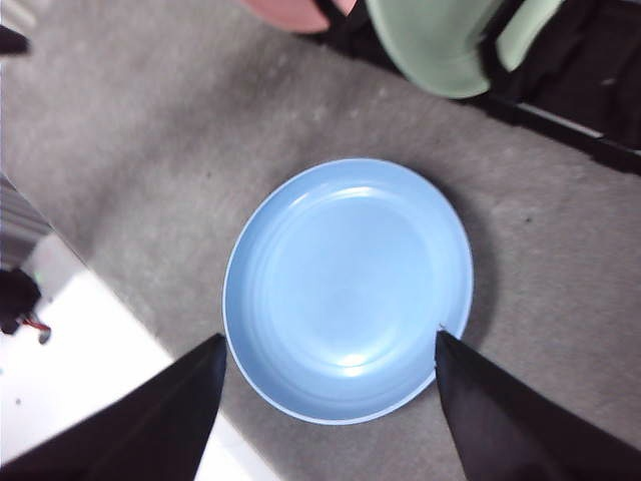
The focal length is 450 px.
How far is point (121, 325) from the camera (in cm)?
44.5
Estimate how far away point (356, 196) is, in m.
0.37
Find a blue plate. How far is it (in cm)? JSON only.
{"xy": [350, 286], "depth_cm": 35.2}
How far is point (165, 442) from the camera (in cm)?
8.7
